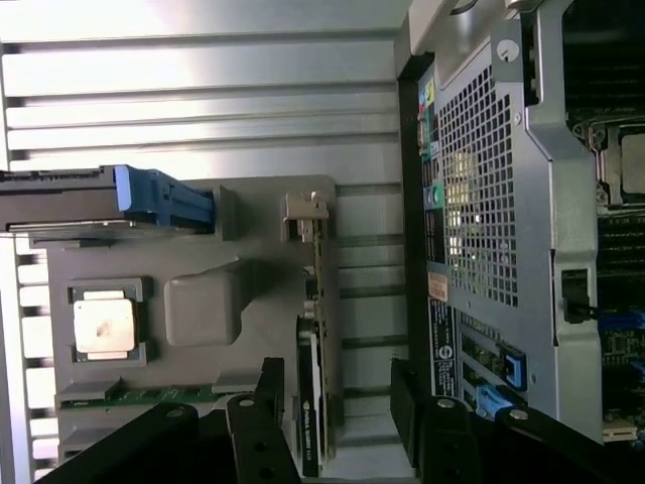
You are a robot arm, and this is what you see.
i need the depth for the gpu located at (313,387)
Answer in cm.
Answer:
Approximately 22.9cm.
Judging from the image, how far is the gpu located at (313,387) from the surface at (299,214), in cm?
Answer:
About 10.7cm, straight-line.
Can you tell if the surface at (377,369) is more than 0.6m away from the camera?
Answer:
No.
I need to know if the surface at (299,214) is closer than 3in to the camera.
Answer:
No.
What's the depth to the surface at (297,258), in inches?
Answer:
11.9in from the camera.
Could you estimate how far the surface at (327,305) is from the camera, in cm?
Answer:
30.6cm.
